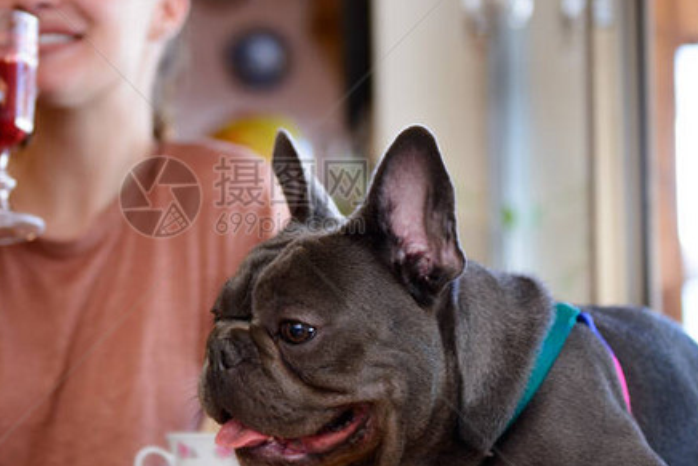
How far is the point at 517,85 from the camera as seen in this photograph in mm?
1998

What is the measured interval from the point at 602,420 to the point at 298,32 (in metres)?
4.15

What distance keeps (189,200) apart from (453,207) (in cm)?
15

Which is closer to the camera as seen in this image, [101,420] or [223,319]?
[223,319]

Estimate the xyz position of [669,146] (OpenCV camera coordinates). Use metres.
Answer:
(0.37, -0.10, 1.58)

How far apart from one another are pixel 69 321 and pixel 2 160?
0.68 ft

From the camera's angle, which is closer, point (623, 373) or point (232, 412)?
point (232, 412)

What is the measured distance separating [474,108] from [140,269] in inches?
41.4

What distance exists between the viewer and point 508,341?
32.0 inches

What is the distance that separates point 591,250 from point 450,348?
93 cm

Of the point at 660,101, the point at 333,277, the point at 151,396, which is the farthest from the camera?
the point at 660,101

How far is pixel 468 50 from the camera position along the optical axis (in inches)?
71.5

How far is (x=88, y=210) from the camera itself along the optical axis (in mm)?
1063

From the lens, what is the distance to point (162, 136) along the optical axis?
35.7 inches

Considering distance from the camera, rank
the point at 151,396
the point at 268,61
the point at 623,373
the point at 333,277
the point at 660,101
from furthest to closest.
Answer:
the point at 268,61, the point at 660,101, the point at 151,396, the point at 623,373, the point at 333,277

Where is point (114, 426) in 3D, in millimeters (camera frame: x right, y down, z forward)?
(-200, 165, 1132)

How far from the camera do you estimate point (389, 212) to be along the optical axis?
2.40 feet

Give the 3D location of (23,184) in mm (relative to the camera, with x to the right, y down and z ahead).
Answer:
(-249, -37, 1006)

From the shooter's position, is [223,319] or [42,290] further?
[42,290]

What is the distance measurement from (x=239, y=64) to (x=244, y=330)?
3.89m

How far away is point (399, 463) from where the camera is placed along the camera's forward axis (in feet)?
2.54

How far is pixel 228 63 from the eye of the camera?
445 cm

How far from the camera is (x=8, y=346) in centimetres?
118
